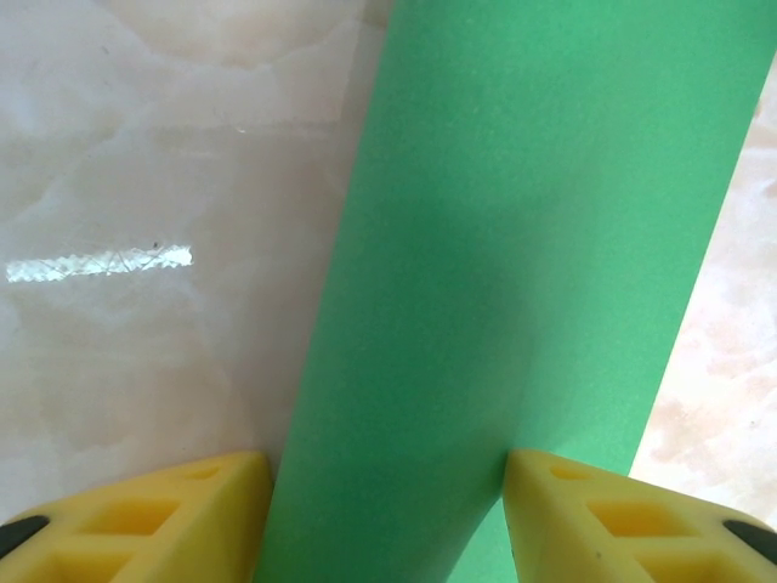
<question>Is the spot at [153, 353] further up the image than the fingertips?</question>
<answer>yes</answer>
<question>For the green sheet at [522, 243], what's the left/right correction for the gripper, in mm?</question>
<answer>right by 23</answer>
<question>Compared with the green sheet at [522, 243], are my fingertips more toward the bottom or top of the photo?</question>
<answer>bottom</answer>
